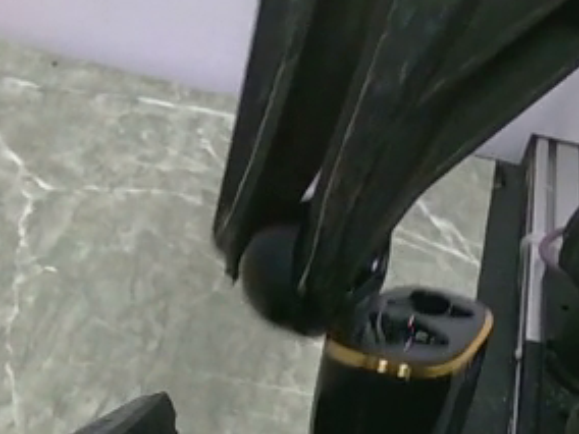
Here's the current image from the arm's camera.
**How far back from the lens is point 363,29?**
13.4 centimeters.

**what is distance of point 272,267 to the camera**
12.8 centimeters.

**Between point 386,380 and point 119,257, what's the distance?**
46.1 centimeters.

